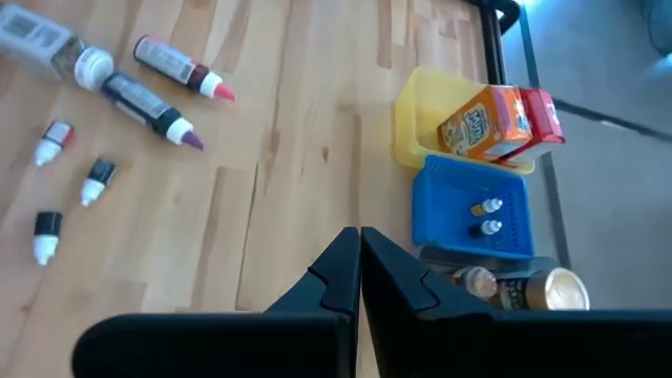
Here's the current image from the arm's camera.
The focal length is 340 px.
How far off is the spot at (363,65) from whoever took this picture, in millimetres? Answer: 513 mm.
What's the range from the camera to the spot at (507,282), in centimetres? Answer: 39 cm.
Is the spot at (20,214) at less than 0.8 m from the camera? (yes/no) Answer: Yes.
